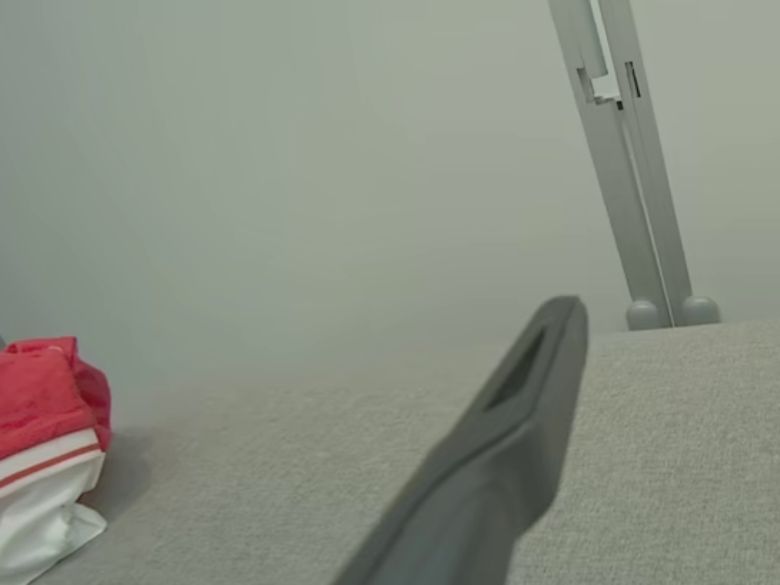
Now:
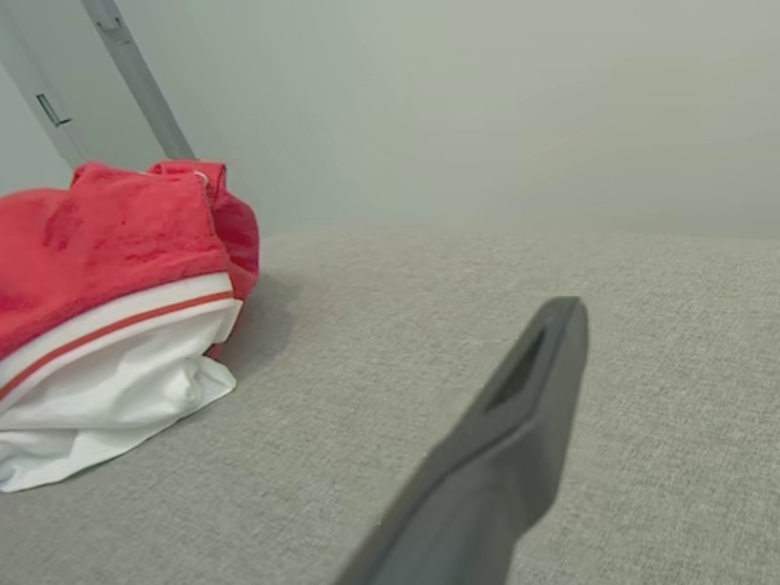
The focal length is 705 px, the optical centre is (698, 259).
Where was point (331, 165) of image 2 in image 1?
[154, 325]
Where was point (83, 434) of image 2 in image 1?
out of view
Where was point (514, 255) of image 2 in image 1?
[352, 379]
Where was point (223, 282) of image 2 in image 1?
[90, 436]
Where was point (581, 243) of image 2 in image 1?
[411, 361]
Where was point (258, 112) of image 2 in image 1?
[71, 282]
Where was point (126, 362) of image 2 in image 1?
[7, 516]
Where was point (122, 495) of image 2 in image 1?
out of view
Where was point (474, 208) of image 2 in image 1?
[310, 348]
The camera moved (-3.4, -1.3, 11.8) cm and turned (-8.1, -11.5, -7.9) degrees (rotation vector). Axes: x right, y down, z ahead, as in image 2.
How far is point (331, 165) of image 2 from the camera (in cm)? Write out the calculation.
In image 1: (154, 325)
Lens distortion: too large to triangulate
Depth by eye ≈ 95.7 cm
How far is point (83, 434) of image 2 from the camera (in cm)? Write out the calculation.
In image 1: out of view, so can't triangulate
Depth by eye ≈ 30.6 cm
